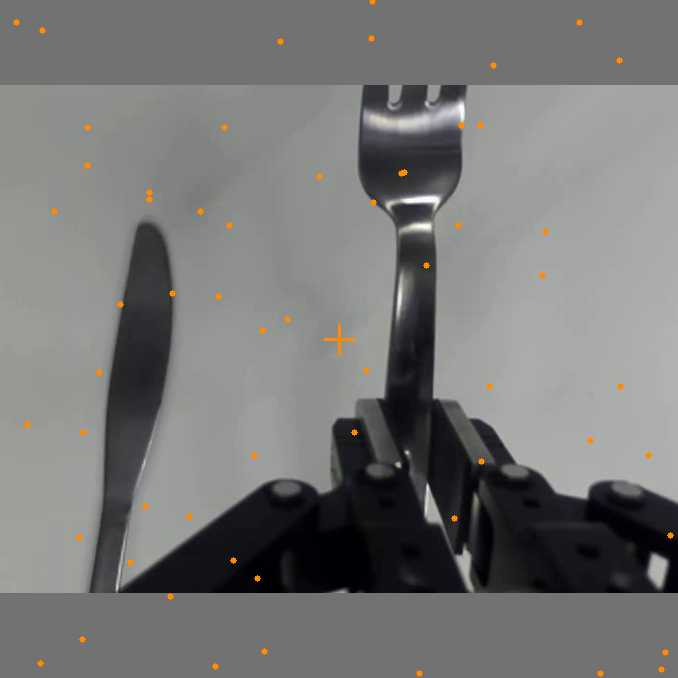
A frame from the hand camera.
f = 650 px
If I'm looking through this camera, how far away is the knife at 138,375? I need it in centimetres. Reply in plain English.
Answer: 20.3 cm.
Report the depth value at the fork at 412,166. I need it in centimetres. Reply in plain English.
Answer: Somewhere near 16.9 cm.
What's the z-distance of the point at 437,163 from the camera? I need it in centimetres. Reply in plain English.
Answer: 16.9 cm or so.
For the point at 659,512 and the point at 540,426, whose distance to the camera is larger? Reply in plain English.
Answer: The point at 540,426 lies farther out.
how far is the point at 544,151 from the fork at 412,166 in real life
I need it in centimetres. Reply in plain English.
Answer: I get 6.3 cm.
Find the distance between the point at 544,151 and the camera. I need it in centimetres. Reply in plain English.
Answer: Roughly 21.0 cm.
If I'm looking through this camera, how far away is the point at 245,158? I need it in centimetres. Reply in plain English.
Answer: That's 19.9 cm.
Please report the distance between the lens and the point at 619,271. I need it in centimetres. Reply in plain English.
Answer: I'd estimate 21.8 cm.
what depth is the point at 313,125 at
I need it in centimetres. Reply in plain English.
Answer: The point at 313,125 sits about 20.1 cm away.
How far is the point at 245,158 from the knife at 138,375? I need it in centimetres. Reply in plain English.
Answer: Around 7.6 cm, point to point.
